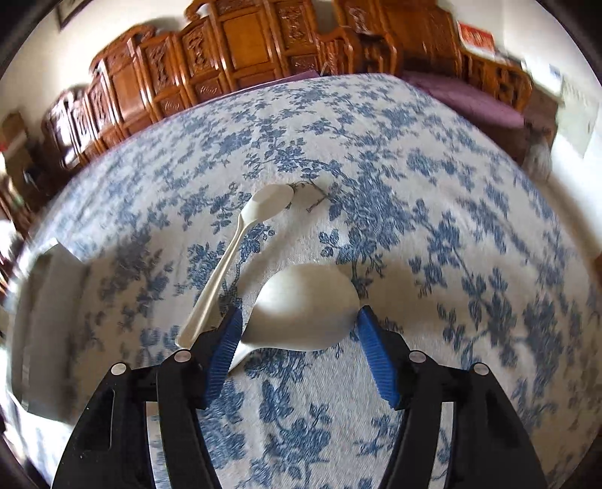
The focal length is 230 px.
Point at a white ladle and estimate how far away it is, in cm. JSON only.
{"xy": [306, 308], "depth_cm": 10.9}
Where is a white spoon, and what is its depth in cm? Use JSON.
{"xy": [270, 201], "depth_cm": 16.9}
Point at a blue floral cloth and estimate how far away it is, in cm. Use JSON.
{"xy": [442, 235], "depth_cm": 14.6}
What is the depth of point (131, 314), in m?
0.150
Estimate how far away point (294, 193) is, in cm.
19.2
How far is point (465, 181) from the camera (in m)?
0.173
